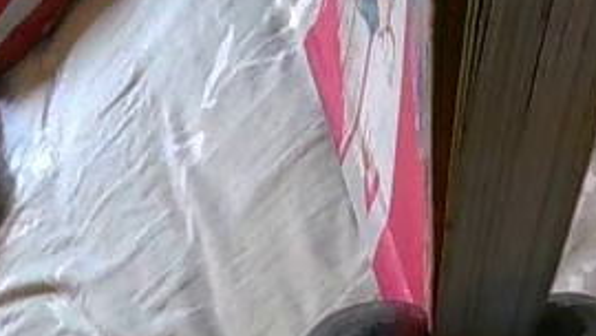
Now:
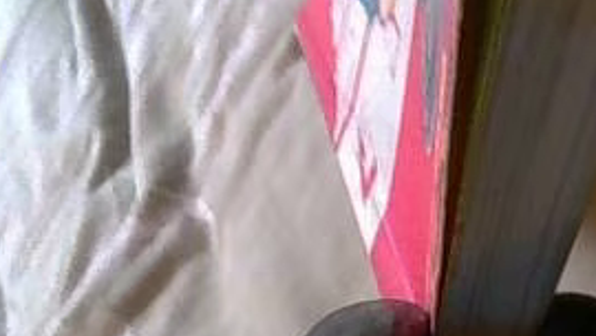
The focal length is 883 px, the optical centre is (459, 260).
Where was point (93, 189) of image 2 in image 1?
out of view
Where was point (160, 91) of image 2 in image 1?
hidden
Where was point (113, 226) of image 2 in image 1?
out of view
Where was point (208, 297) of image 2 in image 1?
out of view
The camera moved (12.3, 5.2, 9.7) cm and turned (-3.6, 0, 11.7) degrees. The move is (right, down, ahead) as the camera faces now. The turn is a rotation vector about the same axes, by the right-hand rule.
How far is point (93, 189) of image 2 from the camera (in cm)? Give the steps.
In image 1: out of view, so can't triangulate
Depth by eye ≈ 37.5 cm
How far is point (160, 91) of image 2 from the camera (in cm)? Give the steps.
In image 1: hidden, so can't triangulate
Depth by eye ≈ 35.0 cm
